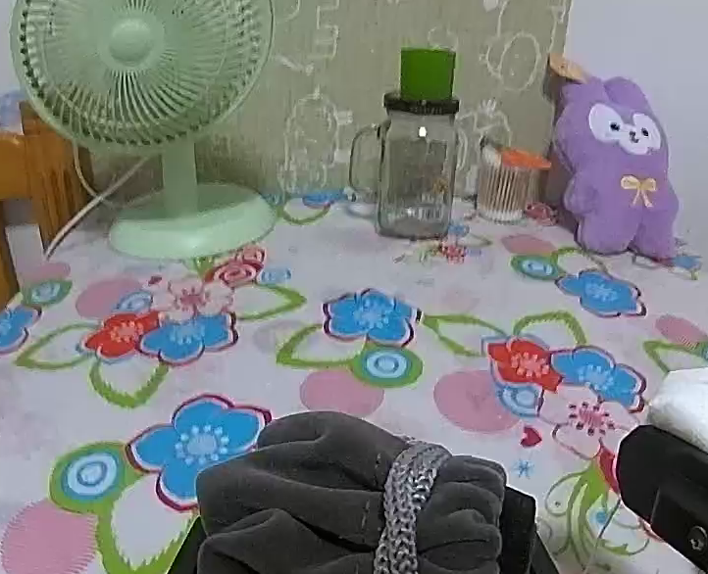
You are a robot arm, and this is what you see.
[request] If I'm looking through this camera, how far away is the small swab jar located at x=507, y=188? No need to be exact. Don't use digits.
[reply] Sixty-four centimetres
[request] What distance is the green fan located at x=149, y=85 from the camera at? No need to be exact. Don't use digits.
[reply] Forty-four centimetres
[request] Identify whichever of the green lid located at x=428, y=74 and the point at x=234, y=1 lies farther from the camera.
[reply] The green lid located at x=428, y=74
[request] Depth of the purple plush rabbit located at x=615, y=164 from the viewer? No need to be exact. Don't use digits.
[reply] Fifty-nine centimetres
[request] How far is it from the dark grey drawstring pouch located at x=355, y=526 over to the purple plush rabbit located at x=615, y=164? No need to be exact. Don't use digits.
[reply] Fifty-nine centimetres
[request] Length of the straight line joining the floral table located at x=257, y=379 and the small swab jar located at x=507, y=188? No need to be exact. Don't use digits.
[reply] Thirty-eight centimetres
